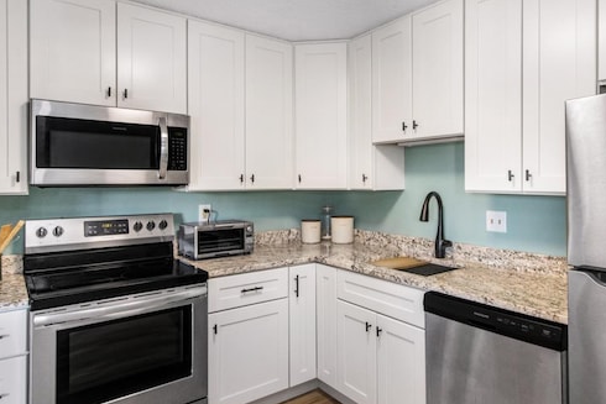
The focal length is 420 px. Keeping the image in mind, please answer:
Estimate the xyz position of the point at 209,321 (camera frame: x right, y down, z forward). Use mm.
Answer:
(-495, 641, 2253)

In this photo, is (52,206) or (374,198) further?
(374,198)

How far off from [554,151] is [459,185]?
77 centimetres

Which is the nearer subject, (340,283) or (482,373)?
(482,373)

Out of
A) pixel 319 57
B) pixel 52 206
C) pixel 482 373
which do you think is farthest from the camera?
pixel 319 57

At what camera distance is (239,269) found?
2.35 m

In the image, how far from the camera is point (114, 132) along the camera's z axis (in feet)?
7.38

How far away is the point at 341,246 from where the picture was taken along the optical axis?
3.05 m

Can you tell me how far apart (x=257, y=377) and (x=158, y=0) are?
7.24ft

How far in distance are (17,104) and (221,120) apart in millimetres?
1046

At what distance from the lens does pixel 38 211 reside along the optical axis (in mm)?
2342

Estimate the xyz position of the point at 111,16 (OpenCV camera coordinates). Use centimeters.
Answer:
(-102, -99, 229)

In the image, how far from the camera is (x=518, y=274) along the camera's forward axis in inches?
81.0

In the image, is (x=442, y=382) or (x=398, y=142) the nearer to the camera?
(x=442, y=382)

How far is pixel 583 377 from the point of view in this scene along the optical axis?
1.26 m

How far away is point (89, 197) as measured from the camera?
8.07 ft

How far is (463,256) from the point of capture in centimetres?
243

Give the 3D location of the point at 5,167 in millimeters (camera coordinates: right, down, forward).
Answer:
(-1404, -164, 2056)

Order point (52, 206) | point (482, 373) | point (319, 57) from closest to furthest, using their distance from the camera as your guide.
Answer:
point (482, 373), point (52, 206), point (319, 57)

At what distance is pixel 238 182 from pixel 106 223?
80 centimetres

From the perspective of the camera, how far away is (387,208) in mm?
3008

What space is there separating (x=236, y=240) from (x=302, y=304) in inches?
23.2

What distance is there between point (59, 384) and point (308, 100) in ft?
7.09
